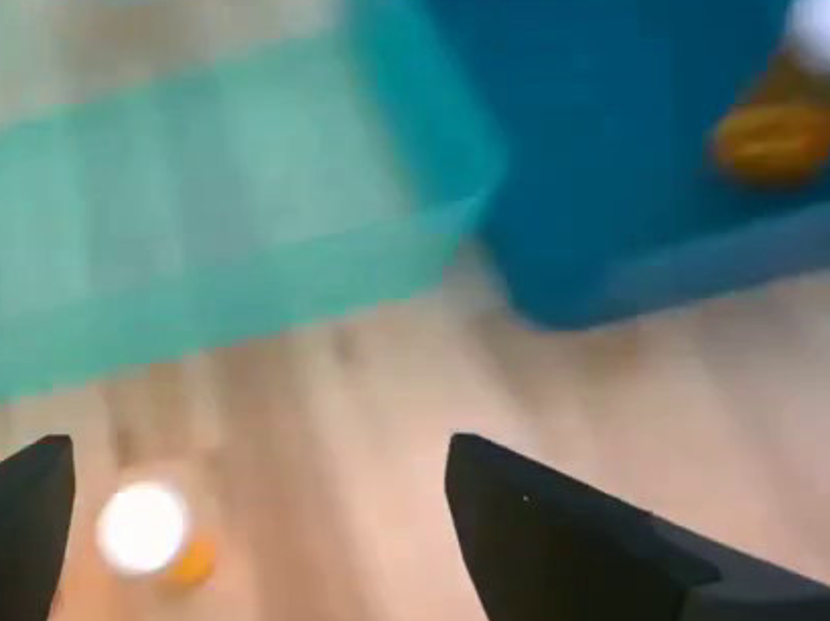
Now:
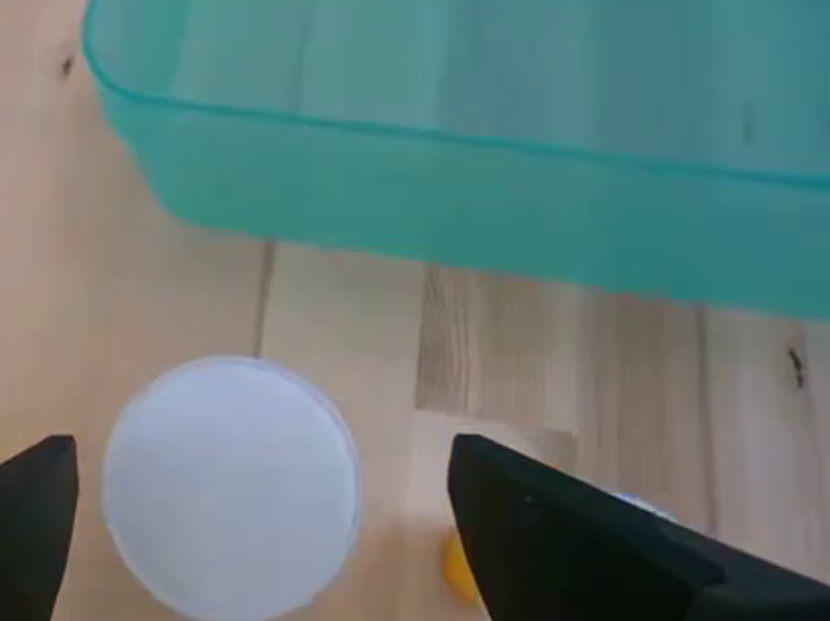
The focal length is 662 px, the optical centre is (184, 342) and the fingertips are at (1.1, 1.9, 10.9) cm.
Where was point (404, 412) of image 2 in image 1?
[113, 478]
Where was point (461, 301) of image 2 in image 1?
[132, 391]
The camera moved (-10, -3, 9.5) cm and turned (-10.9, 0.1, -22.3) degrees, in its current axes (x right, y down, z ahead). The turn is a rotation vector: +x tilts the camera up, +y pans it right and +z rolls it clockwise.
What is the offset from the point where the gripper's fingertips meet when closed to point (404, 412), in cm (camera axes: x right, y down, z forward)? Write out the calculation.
Same point in image 1: (113, 478)
Lens distortion: small
Without the rotation = (113, 478) rotated by (10.9, -0.1, 22.3) degrees = (91, 317)
Parallax in x = 91 − 404 = -313 px
Pixels from centre = 91 − 184 = -93 px
Depth = (focal length × move right − pixels from centre × move ahead) ÷ parallax = (662 × (-10) − (-93) × 9.5) ÷ (-313) = (-6620 − (-883.5)) ÷ (-313) = -5736.5 ÷ (-313) = 18.3 cm
Right of the camera = (x − centre x) × depth ÷ focal length = (404 − 184) × 18.3 ÷ 662 = 6.1 cm
Down from the camera = (y − centre y) × depth ÷ focal length = (412 − 342) × 18.3 ÷ 662 = 1.9 cm
From the fingertips = (right, down, depth) − fingertips = (6.1, 1.9, 18.3) − (1.1, 1.9, 10.9) = (5.0, 0.0, 7.4) cm
Between the fingers? no
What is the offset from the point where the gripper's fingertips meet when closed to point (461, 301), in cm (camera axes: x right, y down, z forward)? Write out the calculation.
Same point in image 1: (132, 391)
Lens distortion: small
Without the rotation = (132, 391) rotated by (10.9, -0.1, 22.3) degrees = (140, 244)
Parallax in x = 140 − 461 = -321 px
Pixels from centre = 140 − 184 = -44 px
Depth = (focal length × move right − pixels from centre × move ahead) ÷ parallax = (662 × (-10) − (-44) × 9.5) ÷ (-321) = (-6620 − (-418)) ÷ (-321) = -6202 ÷ (-321) = 19.3 cm
Right of the camera = (x − centre x) × depth ÷ focal length = (461 − 184) × 19.3 ÷ 662 = 8.1 cm
Down from the camera = (y − centre y) × depth ÷ focal length = (301 − 342) × 19.3 ÷ 662 = -1.2 cm
From the fingertips = (right, down, depth) − fingertips = (8.1, -1.2, 19.3) − (1.1, 1.9, 10.9) = (7.0, -3.1, 8.4) cm
Between the fingers? no
